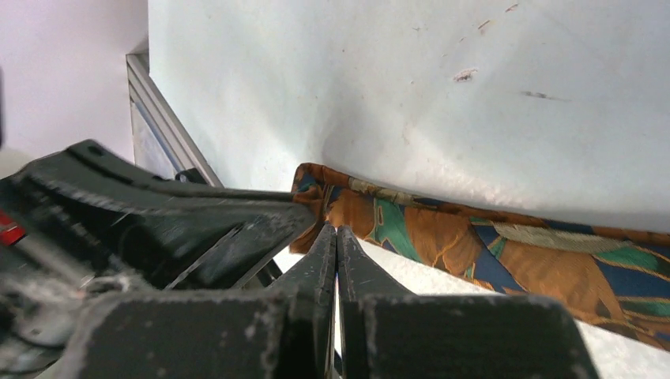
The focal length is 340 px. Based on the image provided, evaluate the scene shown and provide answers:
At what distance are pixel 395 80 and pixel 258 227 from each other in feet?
0.33

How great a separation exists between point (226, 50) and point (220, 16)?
2.6 cm

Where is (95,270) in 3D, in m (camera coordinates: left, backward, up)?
(0.102, -0.142, -0.034)

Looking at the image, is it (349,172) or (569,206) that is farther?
(349,172)

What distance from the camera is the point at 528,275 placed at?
139 mm

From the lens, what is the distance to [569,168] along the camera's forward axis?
129 mm

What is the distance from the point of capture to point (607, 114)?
116 mm

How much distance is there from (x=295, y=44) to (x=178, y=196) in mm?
122

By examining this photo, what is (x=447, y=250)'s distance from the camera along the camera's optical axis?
16.4 centimetres

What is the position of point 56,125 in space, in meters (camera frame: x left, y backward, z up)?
(0.409, -0.488, 0.093)

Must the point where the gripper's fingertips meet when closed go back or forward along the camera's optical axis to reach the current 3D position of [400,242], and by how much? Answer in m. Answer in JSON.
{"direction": "forward", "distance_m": 0.037}

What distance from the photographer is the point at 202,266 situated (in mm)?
167

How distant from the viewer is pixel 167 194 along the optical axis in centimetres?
16.6

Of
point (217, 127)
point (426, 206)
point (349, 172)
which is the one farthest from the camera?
point (217, 127)

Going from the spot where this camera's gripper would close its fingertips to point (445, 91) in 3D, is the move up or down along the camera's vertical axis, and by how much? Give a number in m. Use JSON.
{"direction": "up", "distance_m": 0.063}

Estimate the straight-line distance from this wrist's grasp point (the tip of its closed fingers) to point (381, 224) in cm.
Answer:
5.3

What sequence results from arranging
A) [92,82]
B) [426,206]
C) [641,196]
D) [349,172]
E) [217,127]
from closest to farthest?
[641,196] → [426,206] → [349,172] → [217,127] → [92,82]

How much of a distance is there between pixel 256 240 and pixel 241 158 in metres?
0.17

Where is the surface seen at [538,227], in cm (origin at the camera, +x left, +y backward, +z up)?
(-8.1, -13.7, -1.5)

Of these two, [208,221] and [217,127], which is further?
[217,127]

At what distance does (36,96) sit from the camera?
0.44 meters

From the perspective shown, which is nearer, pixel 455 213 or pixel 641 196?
pixel 641 196

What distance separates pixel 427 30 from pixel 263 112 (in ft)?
0.50

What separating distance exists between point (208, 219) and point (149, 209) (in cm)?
2.5

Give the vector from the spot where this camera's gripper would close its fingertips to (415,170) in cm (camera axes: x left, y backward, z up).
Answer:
(-4.2, -3.2, 2.8)

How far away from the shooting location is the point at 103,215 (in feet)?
0.48

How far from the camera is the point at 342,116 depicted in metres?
0.21
